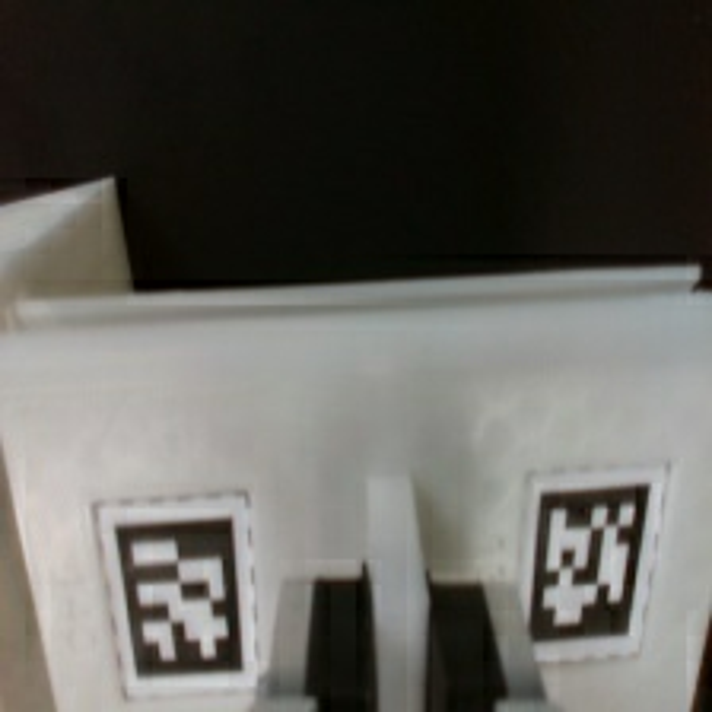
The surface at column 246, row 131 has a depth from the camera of 5.4 inches.
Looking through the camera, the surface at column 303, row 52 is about 5.3 inches away.
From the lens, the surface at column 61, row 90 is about 5.2 inches away.
